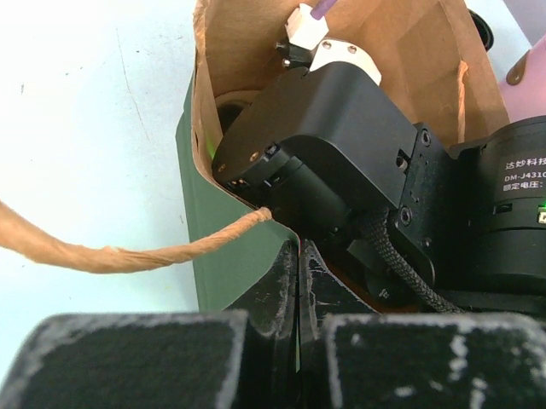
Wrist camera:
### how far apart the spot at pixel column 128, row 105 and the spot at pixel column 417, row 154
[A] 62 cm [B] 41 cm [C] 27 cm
[B] 41 cm

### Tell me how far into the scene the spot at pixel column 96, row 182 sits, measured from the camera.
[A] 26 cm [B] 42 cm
[B] 42 cm

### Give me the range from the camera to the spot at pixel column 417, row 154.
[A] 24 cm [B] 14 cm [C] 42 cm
[B] 14 cm

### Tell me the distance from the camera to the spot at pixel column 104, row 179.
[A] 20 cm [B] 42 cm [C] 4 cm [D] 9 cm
[B] 42 cm

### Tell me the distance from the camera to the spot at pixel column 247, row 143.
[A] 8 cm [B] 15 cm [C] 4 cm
[B] 15 cm

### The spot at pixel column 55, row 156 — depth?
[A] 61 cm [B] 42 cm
[B] 42 cm

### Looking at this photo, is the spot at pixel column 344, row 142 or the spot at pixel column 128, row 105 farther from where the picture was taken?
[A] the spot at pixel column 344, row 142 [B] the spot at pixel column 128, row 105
[B] the spot at pixel column 128, row 105

